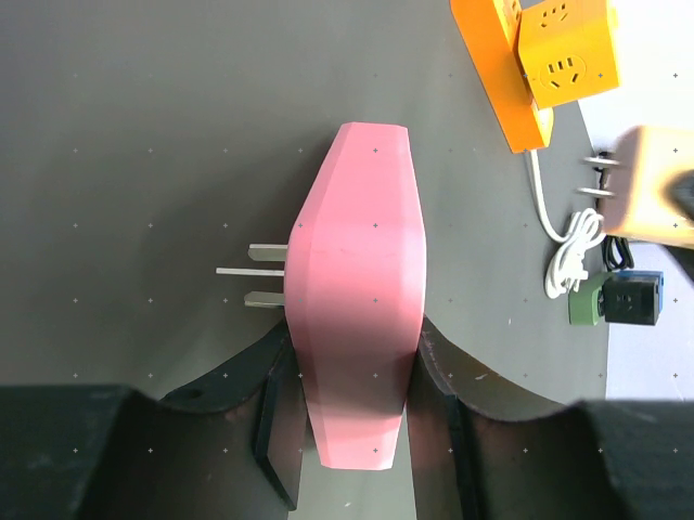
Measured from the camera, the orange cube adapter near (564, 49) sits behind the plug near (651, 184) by 14.1 cm.
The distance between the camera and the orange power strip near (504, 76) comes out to 33.5 cm.
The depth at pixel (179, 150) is 14.5 cm.
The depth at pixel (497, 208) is 36.7 cm.
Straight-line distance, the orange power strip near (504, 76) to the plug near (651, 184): 21.6 cm.
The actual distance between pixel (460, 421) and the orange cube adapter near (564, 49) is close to 31.8 cm.
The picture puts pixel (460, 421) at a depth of 6.4 cm.
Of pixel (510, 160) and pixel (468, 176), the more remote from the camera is pixel (510, 160).
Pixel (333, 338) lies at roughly 10.0 cm from the camera.
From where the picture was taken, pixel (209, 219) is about 15.4 cm away.
